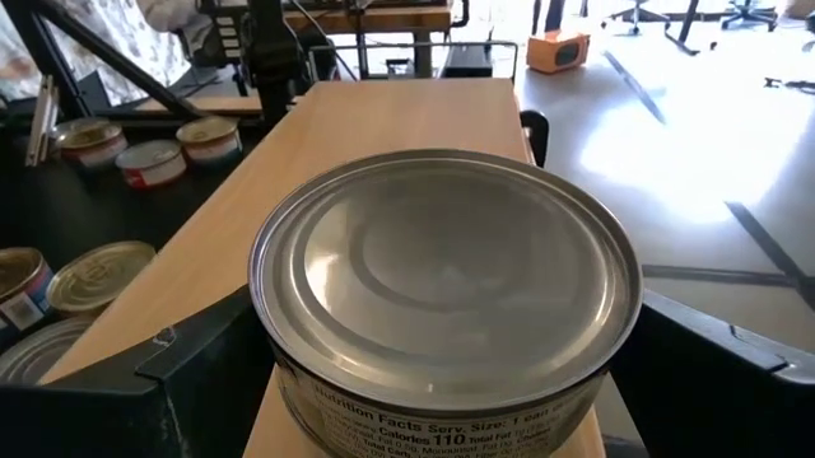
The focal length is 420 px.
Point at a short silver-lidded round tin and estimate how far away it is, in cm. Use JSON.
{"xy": [446, 274], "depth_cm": 9.2}
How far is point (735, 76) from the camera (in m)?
3.301
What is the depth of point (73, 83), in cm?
73.0
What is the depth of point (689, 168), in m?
2.210
